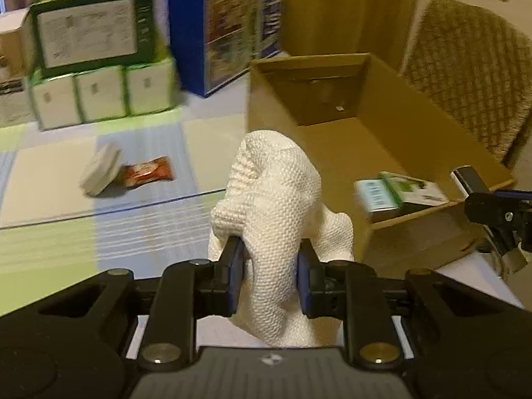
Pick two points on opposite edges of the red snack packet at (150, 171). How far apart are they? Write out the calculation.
Actual size ≈ 7.2 cm
Opposite edges: (121, 177), (171, 167)
Size in the image = √((171 - 121)² + (177 - 167)²) = 51 px
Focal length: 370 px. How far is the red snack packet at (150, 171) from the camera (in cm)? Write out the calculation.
Distance = focal length × actual size / size in the image = 370 × 7.2 / 51 = 52.2 cm
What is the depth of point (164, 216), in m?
0.460
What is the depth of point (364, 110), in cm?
64.8
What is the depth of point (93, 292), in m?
0.084
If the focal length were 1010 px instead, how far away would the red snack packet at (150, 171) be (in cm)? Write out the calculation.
Distance = focal length × actual size / size in the image = 1010 × 7.2 / 51 = 142.6 cm
